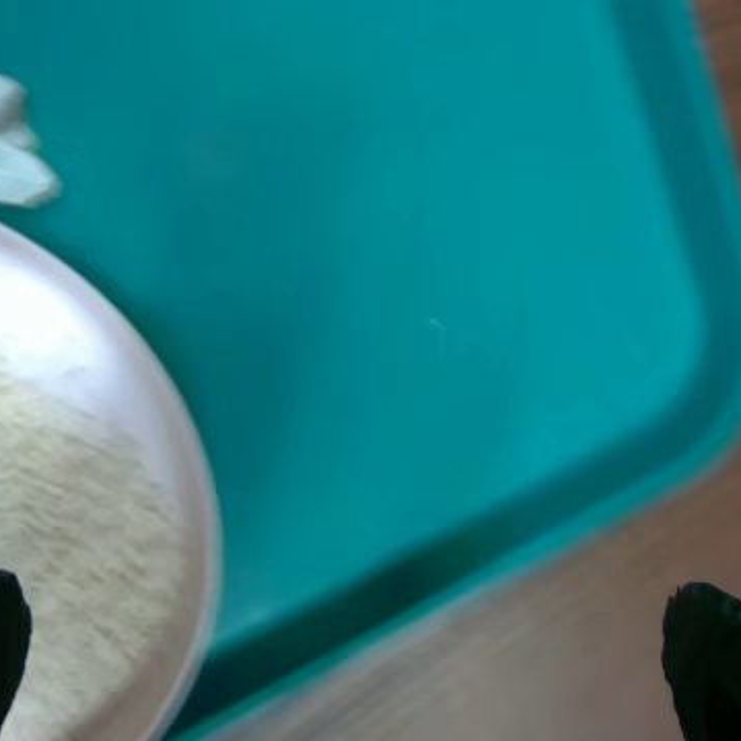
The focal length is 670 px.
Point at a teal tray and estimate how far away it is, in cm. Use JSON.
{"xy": [400, 215], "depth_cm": 19.8}
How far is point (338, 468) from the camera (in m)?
0.206
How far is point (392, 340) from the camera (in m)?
0.203
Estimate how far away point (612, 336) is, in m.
0.218
